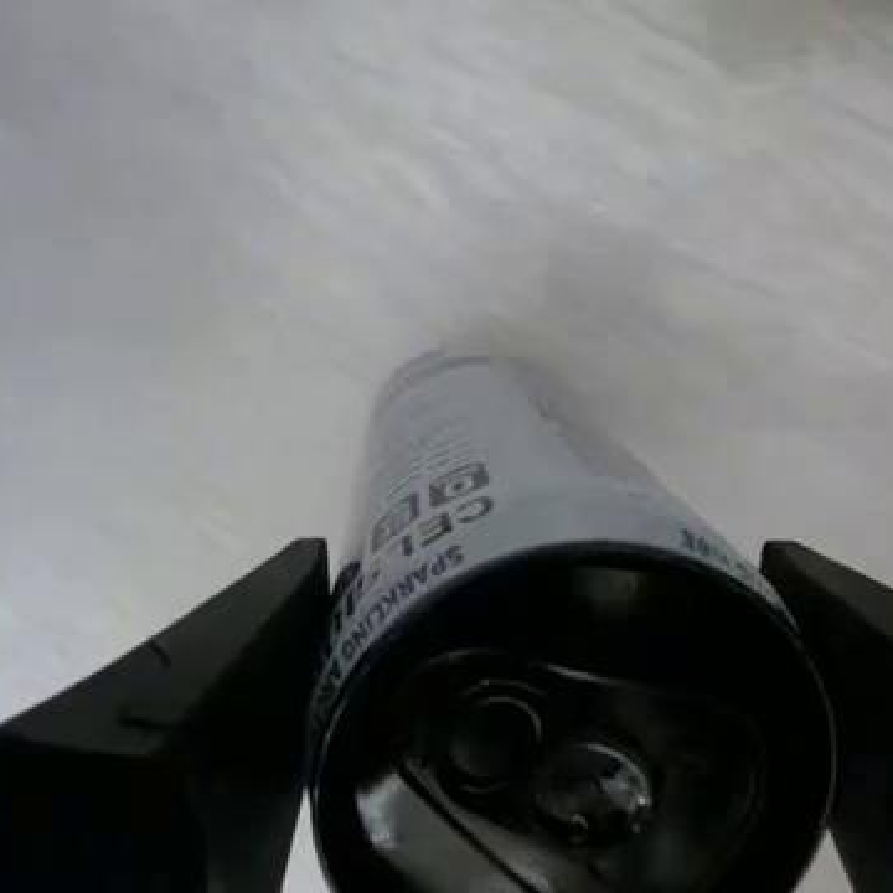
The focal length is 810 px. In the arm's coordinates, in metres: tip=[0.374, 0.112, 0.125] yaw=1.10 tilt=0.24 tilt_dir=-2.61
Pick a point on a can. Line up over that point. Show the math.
Can: at (574, 742)
Going straight down, the gripper lands at: (560, 582)
Error right in the image ≈ 0.005 m
Error up in the image ≈ -0.004 m
Image right, in the arm's axes = (cos(yaw), sin(yaw)) = (cos(1.10), sin(1.10)) = (0.454, 0.891)
Image up, in the arm's axes = (-sin(yaw), cos(yaw)) = (-0.891, 0.454)
Move = error right × image right + error up × image up = 0.005 × (0.454, 0.891) + (-0.004) × (-0.891, 0.454) = (0.006, 0.003) m
Target = tip + move = (0.374, 0.112) + (0.006, 0.003) = (0.380, 0.115) m
Distance to move = √(0.006² + 0.003²) = 0.007 m
Lined up before moving (within 0.02 m)? 0.007 < 0.02, so yes
